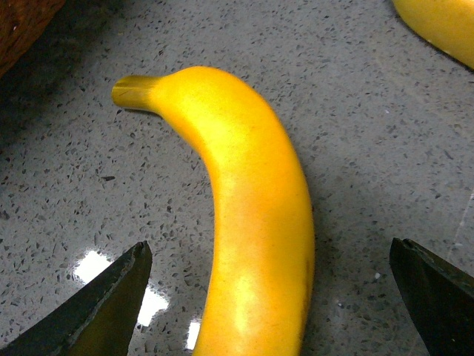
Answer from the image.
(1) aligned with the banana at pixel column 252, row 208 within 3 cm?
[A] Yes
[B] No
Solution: [A] Yes
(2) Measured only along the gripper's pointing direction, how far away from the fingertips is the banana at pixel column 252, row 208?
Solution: 0.6 cm
